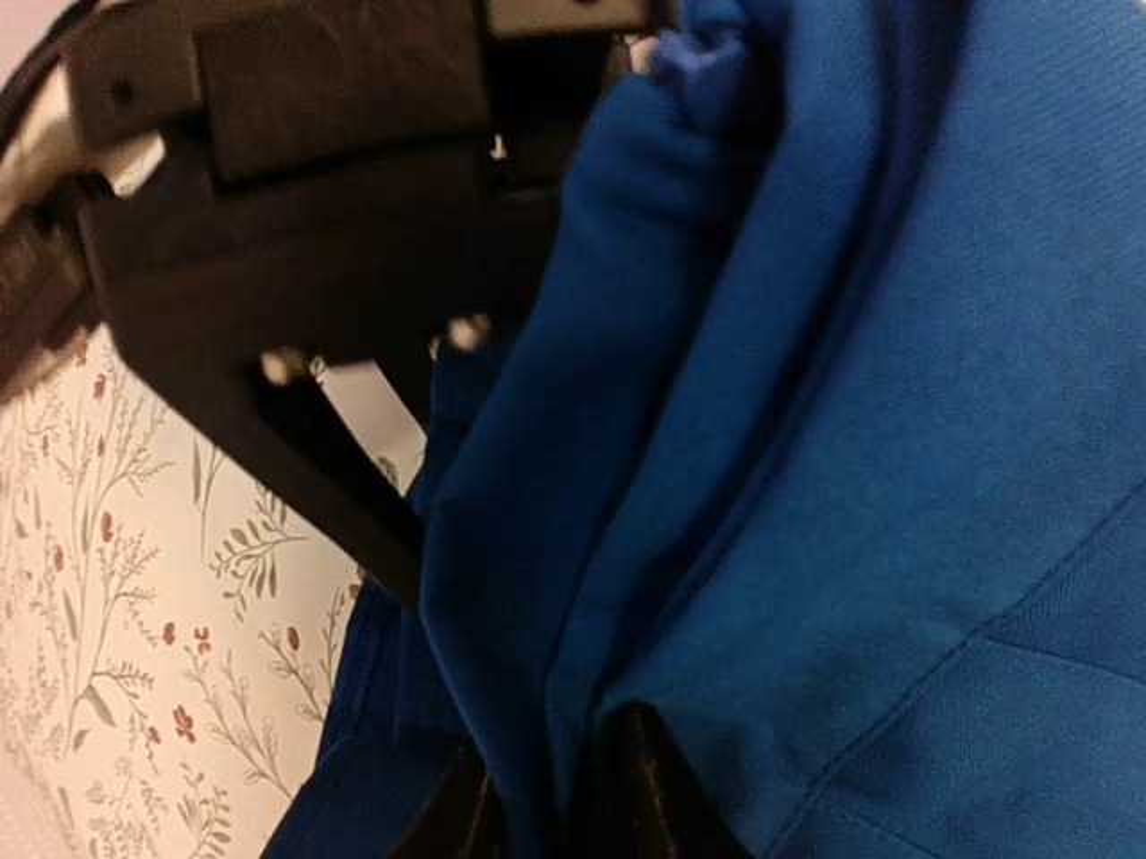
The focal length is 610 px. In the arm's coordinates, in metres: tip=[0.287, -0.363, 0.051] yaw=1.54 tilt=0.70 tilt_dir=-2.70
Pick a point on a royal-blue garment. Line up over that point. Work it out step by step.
Royal-blue garment: at (794, 478)
Where the gripper would land: (569, 729)
Gap right in the picture ≈ 0.036 m
Gap up in the picture ≈ 0.041 m
Picture right, in the arm's axes = (cos(yaw), sin(yaw)) = (cos(1.54), sin(1.54)) = (0.031, 1.000)
Picture up, in the arm's axes = (-sin(yaw), cos(yaw)) = (-1.000, 0.031)
Move = gap right × picture right + gap up × picture up = 0.036 × (0.031, 1.000) + 0.041 × (-1.000, 0.031) = (-0.040, 0.037) m
New position = tip + move = (0.287, -0.363) + (-0.040, 0.037) = (0.247, -0.326) m
Distance to move = √((-0.040)² + 0.037²) = 0.054 m
Lined up to begin with (within 0.02 m)? 0.054 ≥ 0.02, so no
